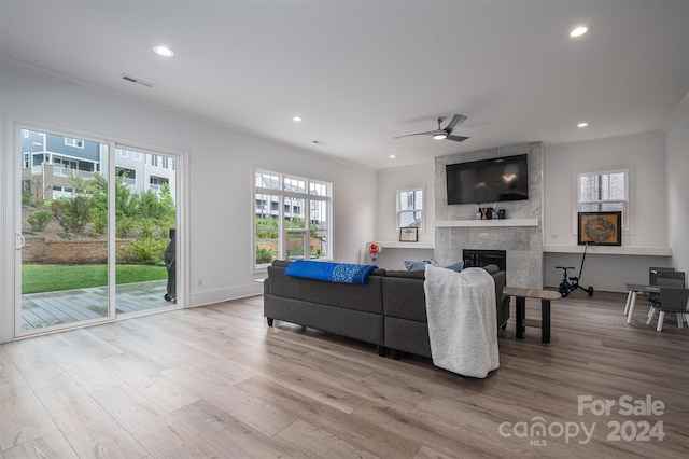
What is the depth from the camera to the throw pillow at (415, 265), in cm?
341.8
